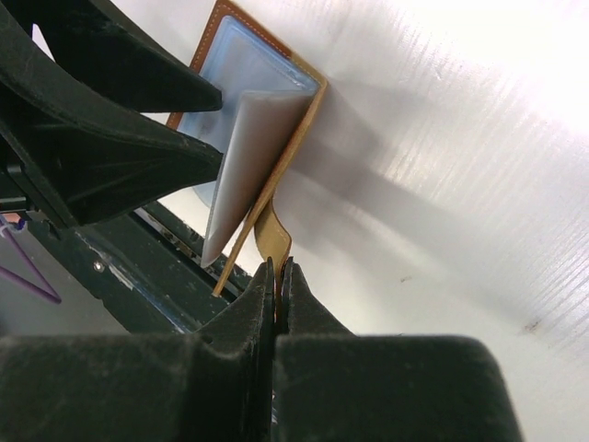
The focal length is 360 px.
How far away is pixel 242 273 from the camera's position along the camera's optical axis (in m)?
0.264

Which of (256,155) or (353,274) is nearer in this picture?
(256,155)

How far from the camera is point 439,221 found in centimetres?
18.0

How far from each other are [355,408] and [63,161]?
15.6 cm

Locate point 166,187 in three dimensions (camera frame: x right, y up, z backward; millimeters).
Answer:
(-66, 18, -182)

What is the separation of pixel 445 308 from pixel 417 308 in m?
0.015

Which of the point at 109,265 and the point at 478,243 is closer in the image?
the point at 478,243

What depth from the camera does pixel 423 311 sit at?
198 millimetres

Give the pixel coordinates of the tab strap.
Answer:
(272, 238)

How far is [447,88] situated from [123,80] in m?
0.157

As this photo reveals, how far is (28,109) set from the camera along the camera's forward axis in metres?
0.116

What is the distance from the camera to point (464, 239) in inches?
6.95

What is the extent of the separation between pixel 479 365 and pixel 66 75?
140mm

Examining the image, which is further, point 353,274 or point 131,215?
point 131,215

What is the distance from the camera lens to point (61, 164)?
0.466ft

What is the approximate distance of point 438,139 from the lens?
17.0 cm

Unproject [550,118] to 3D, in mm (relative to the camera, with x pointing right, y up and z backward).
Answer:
(104, 43, -147)

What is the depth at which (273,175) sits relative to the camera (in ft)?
0.523
